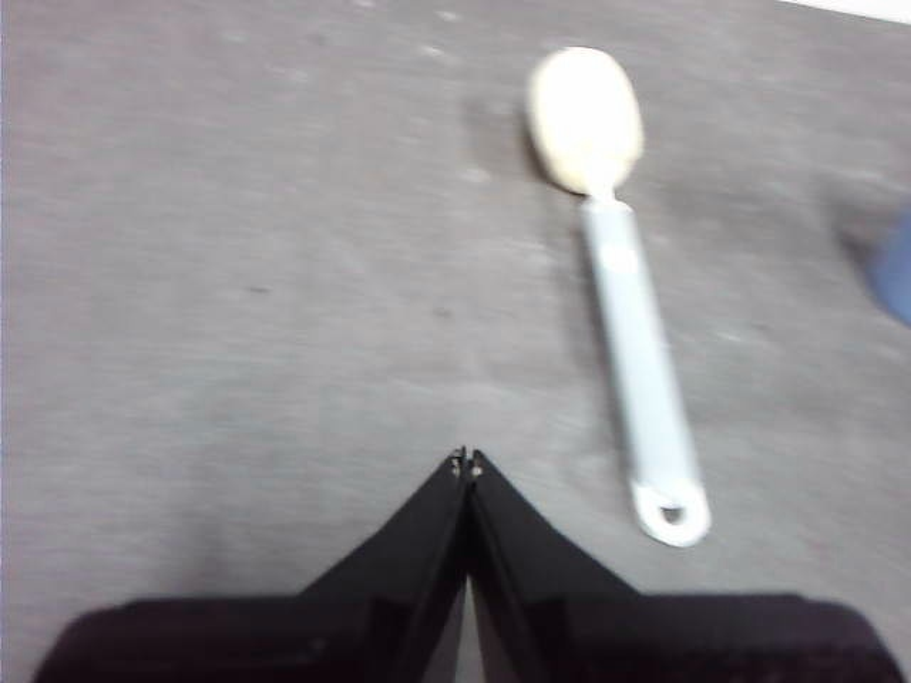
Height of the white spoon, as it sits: 53 millimeters.
